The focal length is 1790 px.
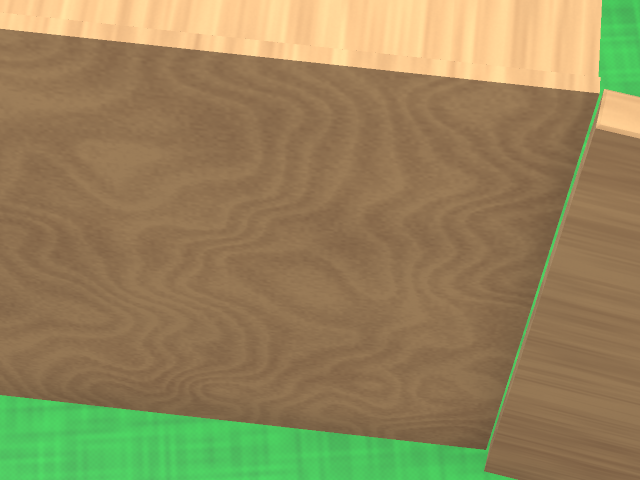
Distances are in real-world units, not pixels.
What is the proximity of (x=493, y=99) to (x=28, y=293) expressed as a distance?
24.2cm

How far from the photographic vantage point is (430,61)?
20.84 inches

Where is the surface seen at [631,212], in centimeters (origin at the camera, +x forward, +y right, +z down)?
(56.0, 9.7, -0.9)

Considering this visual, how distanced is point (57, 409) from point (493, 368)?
0.678ft

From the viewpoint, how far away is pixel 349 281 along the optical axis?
2.159 feet

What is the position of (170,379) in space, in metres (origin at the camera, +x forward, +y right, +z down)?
(0.763, -0.064, 0.060)

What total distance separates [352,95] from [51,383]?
0.292m

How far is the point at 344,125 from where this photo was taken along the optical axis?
1.833ft

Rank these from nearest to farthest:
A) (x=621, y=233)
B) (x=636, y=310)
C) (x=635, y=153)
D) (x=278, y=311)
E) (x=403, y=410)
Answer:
1. (x=635, y=153)
2. (x=621, y=233)
3. (x=636, y=310)
4. (x=278, y=311)
5. (x=403, y=410)

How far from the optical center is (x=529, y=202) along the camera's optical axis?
0.590m

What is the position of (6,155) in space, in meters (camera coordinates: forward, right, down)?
(0.601, -0.105, -0.028)

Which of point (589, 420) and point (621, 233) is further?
point (589, 420)

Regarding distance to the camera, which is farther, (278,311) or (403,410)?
(403,410)

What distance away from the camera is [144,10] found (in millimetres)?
535

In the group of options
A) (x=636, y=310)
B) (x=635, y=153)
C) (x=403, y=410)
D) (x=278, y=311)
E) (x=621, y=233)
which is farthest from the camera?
(x=403, y=410)

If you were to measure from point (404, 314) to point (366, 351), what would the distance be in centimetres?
4.1

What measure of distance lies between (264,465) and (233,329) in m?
0.104

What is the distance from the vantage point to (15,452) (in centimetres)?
79.0

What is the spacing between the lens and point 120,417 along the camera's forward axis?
79.9 centimetres

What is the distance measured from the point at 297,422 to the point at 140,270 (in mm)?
152

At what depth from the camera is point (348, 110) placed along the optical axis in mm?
550

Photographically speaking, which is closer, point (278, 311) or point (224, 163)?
point (224, 163)

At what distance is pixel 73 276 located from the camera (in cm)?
68.1
